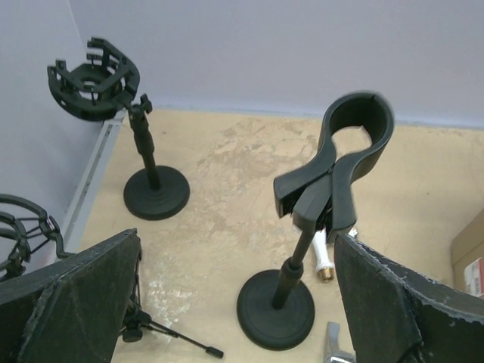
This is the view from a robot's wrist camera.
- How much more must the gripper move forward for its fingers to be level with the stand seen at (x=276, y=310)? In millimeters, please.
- Around 85 mm to go.
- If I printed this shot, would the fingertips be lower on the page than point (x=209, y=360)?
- No.
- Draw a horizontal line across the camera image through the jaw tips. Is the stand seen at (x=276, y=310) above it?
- No.
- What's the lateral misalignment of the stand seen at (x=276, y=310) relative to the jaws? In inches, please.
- From here, 1.5 in to the right.
